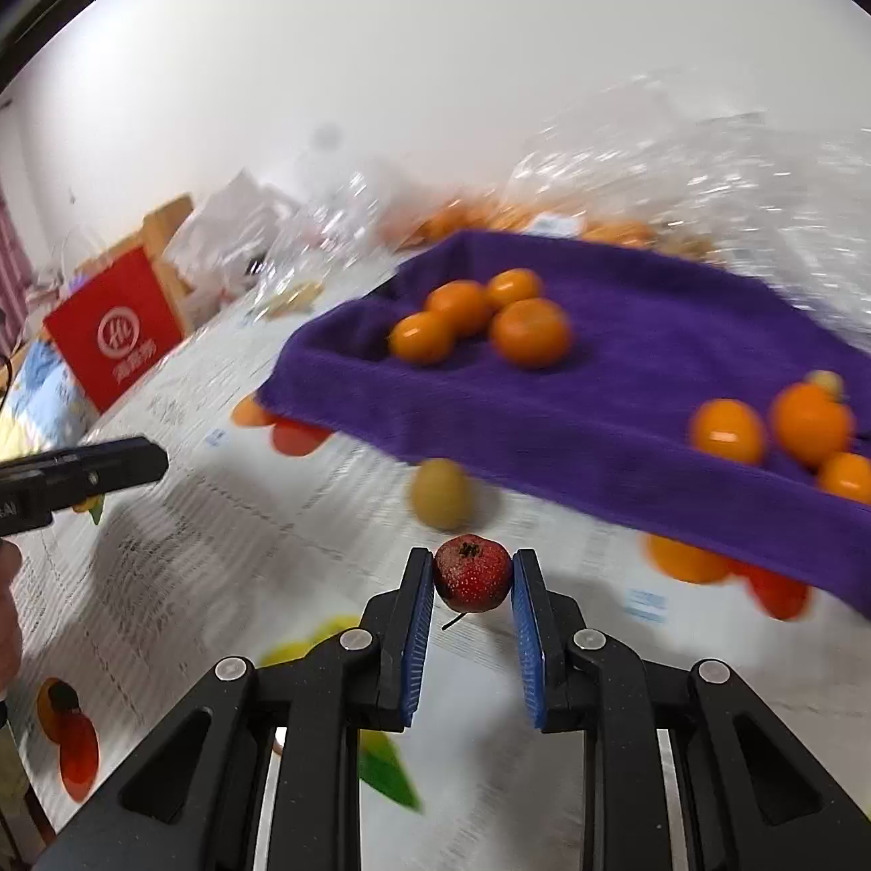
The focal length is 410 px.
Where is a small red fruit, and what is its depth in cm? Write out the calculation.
Position in the image: (473, 569)
Opposite edges: (473, 534), (473, 612)
Apparent span = 612 - 534 = 78 px
True span: about 2.2 cm
Distance from the camera = focal length * true span / apparent span = 410 * 2.2 / 78 = 11.6 cm
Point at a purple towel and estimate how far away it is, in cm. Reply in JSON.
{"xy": [589, 433], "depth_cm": 14.5}
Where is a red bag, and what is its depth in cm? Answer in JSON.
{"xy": [127, 327], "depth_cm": 51.7}
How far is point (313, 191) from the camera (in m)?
0.542
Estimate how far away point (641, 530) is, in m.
0.155
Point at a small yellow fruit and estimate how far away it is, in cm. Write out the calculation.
Position in the image: (439, 494)
Opposite edges: (441, 458), (441, 530)
Apparent span = 530 - 458 = 72 px
True span: about 2.8 cm
Distance from the camera = focal length * true span / apparent span = 410 * 2.8 / 72 = 15.9 cm
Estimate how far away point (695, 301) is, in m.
0.257
